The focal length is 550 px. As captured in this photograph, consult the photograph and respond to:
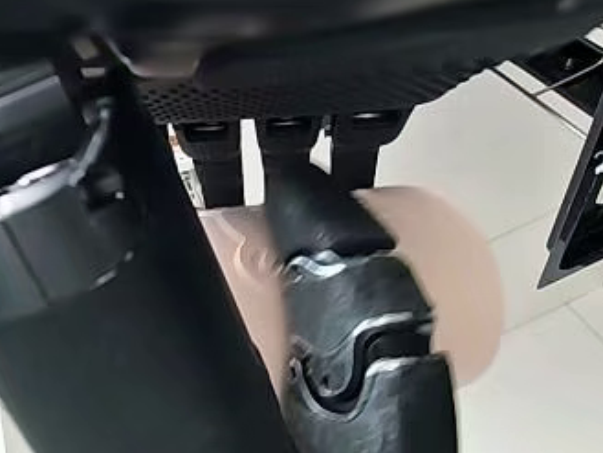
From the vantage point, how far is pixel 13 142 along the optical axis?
0.059 metres

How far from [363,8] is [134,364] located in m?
0.046

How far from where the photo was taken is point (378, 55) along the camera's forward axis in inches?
2.62

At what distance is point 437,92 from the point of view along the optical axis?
0.286ft

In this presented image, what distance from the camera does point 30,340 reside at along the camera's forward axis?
0.191 feet

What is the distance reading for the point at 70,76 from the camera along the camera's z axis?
0.197 feet

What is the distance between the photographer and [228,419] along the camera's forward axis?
0.072m

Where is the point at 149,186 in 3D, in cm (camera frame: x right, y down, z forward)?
(-1.8, -0.5, 6.5)

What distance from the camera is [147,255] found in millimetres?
63

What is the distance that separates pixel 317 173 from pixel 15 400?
4.09 inches

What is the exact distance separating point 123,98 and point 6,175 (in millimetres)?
17

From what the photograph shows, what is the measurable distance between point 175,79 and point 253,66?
20 millimetres

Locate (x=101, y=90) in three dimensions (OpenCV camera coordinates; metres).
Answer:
(-0.024, -0.016, 0.064)

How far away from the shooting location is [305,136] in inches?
5.54

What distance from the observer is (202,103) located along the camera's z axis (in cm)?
9.0

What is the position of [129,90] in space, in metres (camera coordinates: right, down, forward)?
(-0.021, -0.017, 0.068)

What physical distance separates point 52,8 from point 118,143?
0.053 ft
